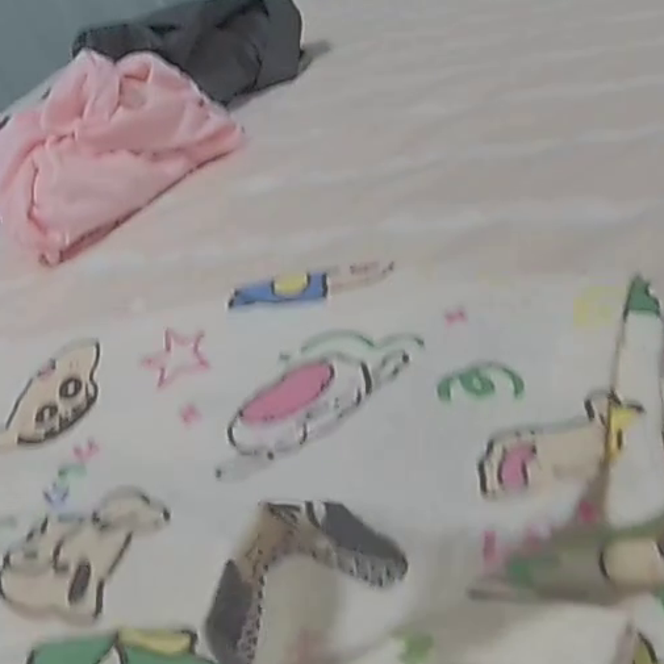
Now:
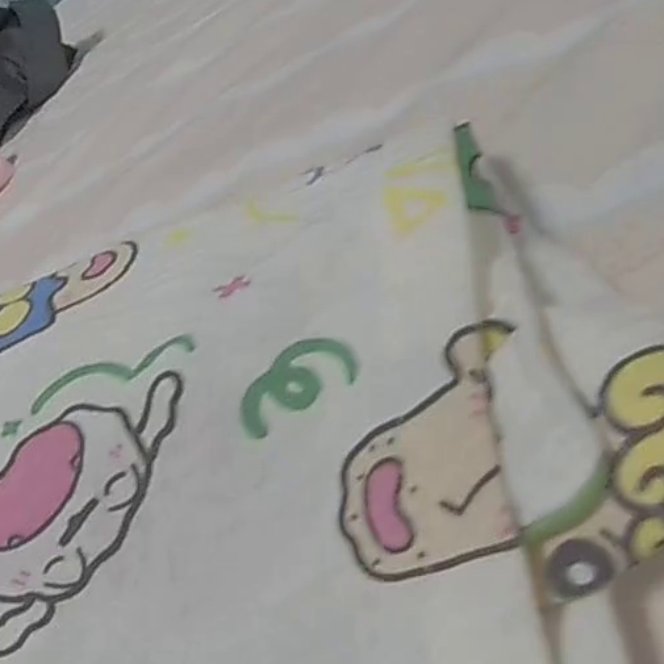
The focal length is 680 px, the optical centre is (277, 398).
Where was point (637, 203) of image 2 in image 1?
out of view
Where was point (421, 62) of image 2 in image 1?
[653, 181]
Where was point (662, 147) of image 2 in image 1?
out of view
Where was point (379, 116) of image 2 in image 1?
[615, 212]
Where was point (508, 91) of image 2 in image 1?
out of view
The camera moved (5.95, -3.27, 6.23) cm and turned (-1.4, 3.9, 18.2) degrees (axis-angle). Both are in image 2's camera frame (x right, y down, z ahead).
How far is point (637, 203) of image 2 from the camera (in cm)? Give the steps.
Same point in image 1: out of view, so can't triangulate
Depth by eye ≈ 13.0 cm
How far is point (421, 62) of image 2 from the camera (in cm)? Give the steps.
Same point in image 1: (653, 181)
Lens distortion: too large to triangulate
Depth by eye ≈ 21.2 cm
